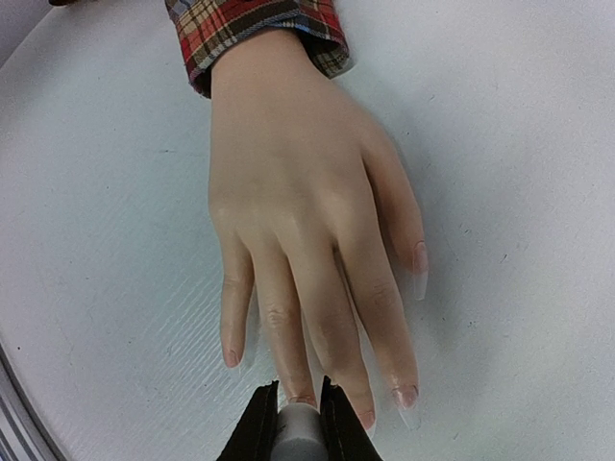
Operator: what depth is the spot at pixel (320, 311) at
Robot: Approx. 4.7 in
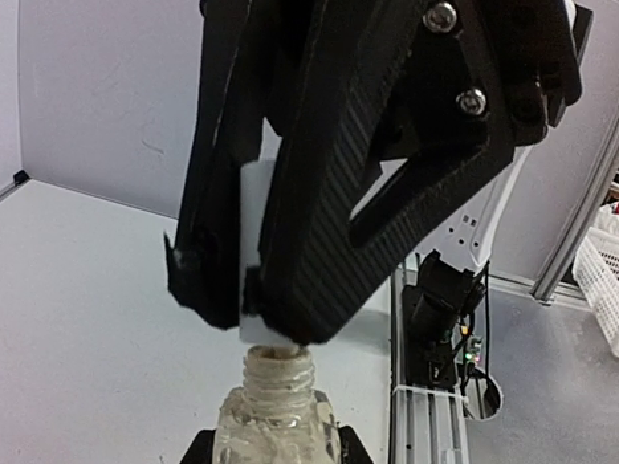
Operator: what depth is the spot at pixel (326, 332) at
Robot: Approx. 2.7 in
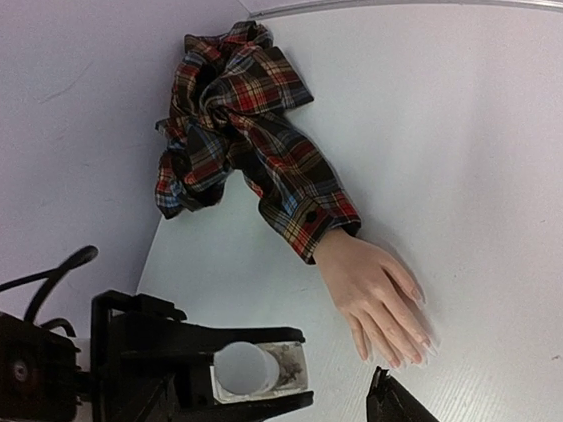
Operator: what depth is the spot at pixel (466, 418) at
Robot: Approx. 11.4 in
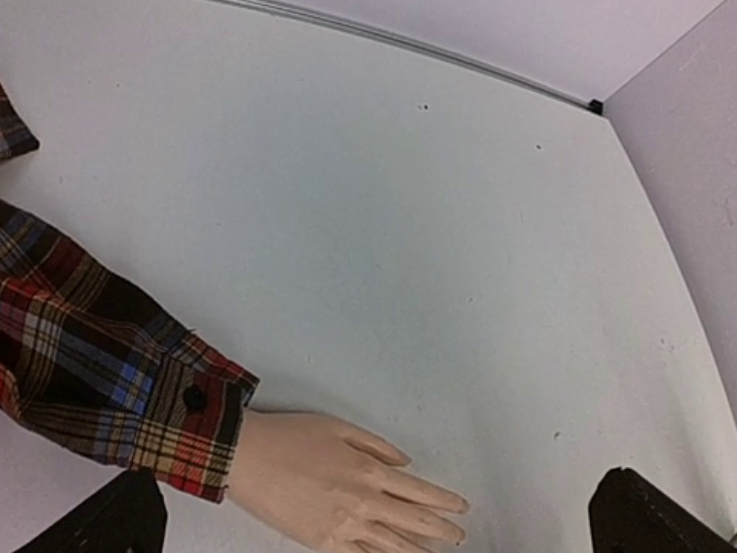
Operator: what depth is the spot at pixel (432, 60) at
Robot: Approx. 24.1 in
